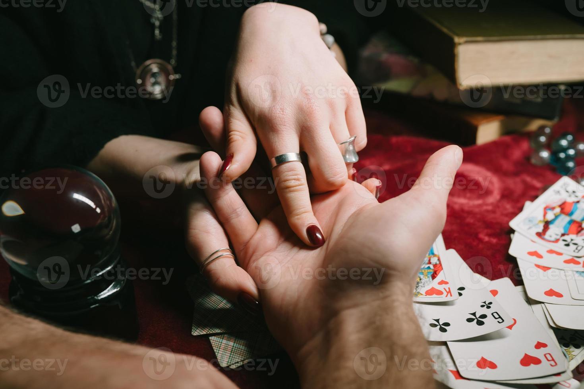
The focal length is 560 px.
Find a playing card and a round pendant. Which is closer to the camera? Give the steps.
Playing card: at (509, 346), depth ~ 32.3 cm
Round pendant: at (156, 78), depth ~ 50.5 cm
Comparison: 32.3 < 50.5
Answer: playing card
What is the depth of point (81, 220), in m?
0.30
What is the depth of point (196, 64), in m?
0.51
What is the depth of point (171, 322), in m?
0.34
